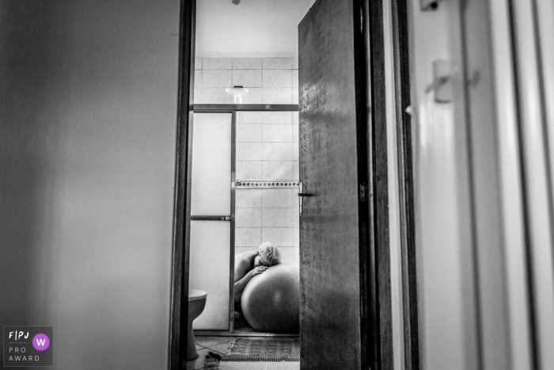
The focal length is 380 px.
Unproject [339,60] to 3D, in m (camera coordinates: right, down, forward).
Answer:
(0.31, -0.62, 1.86)

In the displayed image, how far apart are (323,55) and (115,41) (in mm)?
1046

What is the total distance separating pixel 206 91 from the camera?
3.96 metres

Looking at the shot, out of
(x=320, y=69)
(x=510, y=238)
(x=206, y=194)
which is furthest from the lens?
(x=206, y=194)

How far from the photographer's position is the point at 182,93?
1.68 meters

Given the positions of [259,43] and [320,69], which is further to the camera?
[259,43]

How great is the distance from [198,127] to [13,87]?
207cm

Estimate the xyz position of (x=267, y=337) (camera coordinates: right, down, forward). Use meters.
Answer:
(-0.08, 1.28, 3.17)

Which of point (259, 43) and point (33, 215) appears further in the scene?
point (259, 43)

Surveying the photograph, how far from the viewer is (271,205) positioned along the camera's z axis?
4.01 m

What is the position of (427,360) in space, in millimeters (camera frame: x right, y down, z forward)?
(116, 134, 288)

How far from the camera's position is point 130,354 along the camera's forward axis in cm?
154

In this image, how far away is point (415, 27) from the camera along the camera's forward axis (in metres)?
0.30

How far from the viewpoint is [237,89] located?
3895 millimetres

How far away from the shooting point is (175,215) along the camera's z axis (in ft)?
5.28

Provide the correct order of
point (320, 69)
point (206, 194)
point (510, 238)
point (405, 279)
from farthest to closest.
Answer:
point (206, 194)
point (320, 69)
point (405, 279)
point (510, 238)

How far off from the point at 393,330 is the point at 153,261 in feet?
3.41

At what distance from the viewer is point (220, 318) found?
3.33m

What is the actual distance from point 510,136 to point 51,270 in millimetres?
1768

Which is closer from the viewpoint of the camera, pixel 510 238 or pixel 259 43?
pixel 510 238

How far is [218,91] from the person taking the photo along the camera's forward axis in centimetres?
396

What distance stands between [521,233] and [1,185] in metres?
1.78

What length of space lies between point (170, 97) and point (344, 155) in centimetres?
83
